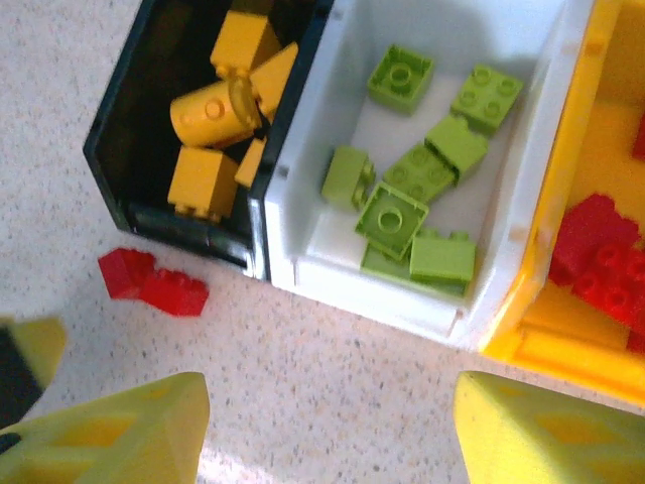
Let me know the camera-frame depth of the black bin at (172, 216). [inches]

9.7 in.

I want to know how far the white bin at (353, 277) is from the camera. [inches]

8.4 in.

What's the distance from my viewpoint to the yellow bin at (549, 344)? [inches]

7.4 in.

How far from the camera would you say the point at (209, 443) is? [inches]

10.3 in.

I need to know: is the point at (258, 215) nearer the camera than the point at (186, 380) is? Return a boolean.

False

